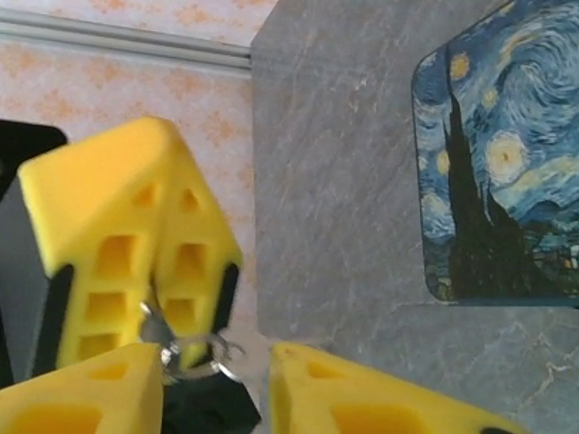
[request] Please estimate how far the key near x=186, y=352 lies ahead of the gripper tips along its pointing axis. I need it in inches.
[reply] Still 1.3 inches.
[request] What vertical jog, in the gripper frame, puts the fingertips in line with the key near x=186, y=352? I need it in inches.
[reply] You'd move 1.2 inches down.
